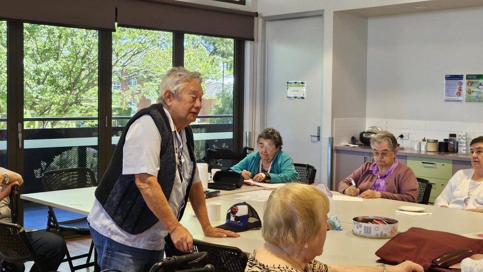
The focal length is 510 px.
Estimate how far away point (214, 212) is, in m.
2.932
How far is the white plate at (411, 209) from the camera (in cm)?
325.4
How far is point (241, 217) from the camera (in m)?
2.695
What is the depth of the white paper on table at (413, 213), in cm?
317.4
